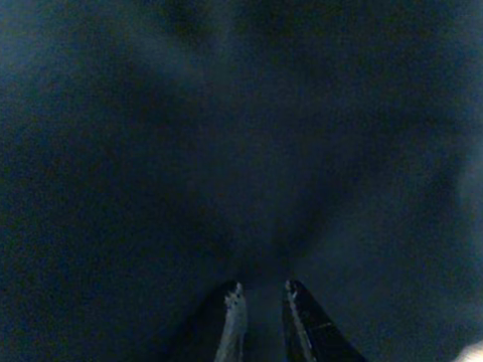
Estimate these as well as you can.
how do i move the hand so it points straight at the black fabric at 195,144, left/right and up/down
left 0.9 inches, up 1.3 inches
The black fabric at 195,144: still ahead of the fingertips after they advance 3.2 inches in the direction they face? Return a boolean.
false
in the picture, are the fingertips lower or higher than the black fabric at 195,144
lower
